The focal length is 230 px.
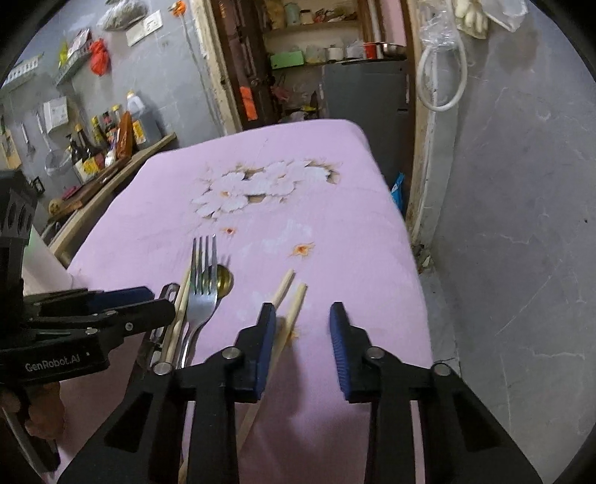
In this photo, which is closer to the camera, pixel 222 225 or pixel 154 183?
pixel 222 225

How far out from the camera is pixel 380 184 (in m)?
0.229

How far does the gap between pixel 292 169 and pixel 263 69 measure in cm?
151.7

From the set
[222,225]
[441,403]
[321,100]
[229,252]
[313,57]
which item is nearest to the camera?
[441,403]

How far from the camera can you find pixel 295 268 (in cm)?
15.8

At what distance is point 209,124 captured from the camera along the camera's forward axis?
707mm

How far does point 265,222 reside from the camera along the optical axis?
20.3 cm

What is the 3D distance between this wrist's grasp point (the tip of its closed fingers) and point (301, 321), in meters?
0.005

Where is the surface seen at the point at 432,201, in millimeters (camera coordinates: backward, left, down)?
(-847, -570, -215)

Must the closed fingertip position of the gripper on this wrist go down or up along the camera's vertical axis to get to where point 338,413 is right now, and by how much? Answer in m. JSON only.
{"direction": "down", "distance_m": 0.043}

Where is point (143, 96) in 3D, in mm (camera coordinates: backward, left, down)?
(-581, 611, -605)

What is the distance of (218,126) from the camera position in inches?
28.19

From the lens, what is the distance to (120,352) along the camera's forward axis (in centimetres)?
12.7

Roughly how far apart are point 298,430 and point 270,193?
0.726ft

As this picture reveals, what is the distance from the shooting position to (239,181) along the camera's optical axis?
0.922 feet

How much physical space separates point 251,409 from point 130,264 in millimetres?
203

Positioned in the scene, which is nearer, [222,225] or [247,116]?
[222,225]

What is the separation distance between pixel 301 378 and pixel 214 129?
866mm

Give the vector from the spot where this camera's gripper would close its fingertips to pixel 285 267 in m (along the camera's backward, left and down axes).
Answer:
(-0.031, 0.011, -0.025)

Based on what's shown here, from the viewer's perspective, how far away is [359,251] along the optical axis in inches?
6.36

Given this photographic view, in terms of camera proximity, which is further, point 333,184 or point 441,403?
point 333,184

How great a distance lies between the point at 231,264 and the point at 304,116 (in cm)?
168.3

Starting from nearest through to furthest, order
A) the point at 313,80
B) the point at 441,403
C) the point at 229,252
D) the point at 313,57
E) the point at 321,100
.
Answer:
the point at 441,403 < the point at 229,252 < the point at 321,100 < the point at 313,57 < the point at 313,80

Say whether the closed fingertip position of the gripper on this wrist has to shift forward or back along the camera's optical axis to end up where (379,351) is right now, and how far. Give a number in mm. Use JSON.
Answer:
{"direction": "back", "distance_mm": 51}

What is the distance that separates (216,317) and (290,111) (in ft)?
6.026

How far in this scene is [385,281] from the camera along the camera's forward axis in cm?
14.2

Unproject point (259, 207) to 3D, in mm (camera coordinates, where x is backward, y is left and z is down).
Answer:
(-226, 41, -44)
